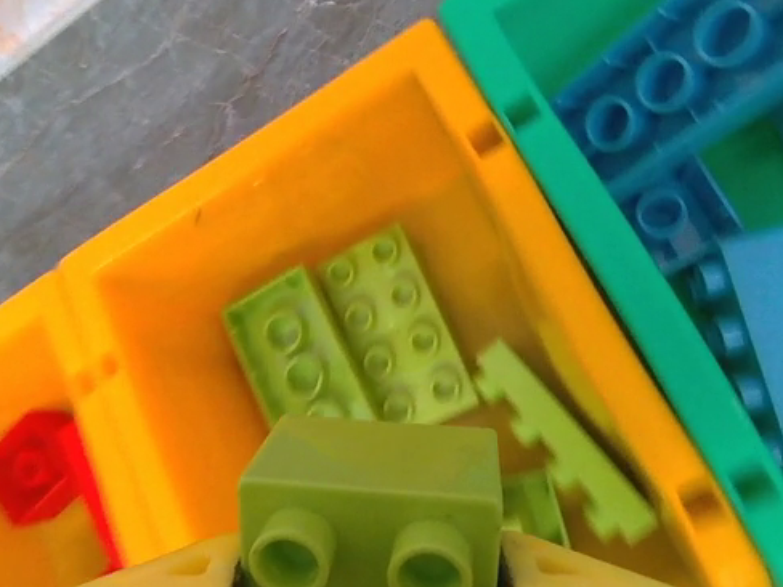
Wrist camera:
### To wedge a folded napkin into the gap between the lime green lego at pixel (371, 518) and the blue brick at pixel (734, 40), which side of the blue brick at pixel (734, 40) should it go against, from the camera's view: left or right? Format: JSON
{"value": "left"}

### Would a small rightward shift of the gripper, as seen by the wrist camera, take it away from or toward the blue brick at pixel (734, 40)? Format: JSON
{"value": "toward"}

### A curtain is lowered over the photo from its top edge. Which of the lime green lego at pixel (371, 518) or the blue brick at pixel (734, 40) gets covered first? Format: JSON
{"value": "the blue brick"}

